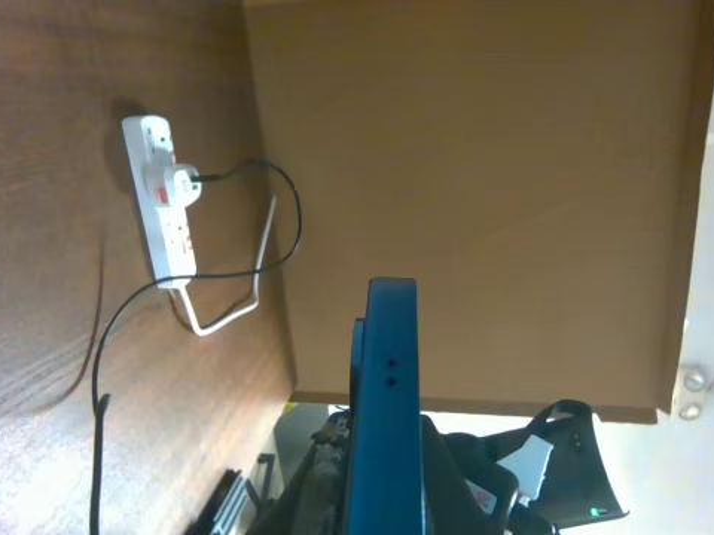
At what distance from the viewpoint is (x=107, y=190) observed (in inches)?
21.16

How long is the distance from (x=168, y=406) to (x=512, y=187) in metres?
0.655

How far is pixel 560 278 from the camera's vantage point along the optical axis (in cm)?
88.9

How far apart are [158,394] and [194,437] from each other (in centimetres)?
11.3

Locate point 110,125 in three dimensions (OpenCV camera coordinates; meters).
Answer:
(-0.268, -0.156, 0.546)

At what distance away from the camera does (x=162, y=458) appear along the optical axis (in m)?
0.617

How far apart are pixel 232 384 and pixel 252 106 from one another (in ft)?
1.648

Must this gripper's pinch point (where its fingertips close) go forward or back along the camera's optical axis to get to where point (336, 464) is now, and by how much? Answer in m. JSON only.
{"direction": "back", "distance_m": 0.023}

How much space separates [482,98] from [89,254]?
25.60 inches

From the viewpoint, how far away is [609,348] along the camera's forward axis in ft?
2.979

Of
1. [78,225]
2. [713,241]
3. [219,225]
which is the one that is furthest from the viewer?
[713,241]

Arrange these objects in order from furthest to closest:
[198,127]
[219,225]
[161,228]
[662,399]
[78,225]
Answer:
[662,399] > [219,225] > [198,127] > [161,228] > [78,225]

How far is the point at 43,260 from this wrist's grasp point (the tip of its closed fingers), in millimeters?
463

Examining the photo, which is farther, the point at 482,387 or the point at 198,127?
the point at 482,387

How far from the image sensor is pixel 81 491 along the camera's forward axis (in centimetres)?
49.0

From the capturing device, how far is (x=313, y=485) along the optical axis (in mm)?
65

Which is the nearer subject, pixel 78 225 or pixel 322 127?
pixel 78 225

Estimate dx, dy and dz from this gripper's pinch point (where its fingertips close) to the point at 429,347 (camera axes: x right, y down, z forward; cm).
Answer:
(14.6, 13.2, 90.6)

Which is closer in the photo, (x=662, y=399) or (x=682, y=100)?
(x=682, y=100)

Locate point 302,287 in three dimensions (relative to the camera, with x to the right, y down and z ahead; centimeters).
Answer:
(-11.3, 4.2, 103.3)

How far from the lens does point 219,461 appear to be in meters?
0.754

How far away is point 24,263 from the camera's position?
1.433 ft

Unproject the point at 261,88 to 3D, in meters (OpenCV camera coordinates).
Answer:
(-0.179, -0.338, 0.923)

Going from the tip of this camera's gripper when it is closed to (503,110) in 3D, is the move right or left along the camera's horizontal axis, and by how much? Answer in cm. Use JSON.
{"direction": "right", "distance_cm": 25.1}

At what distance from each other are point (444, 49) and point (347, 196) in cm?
31.6

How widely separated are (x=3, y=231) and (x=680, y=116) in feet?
3.031

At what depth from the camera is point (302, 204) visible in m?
0.974
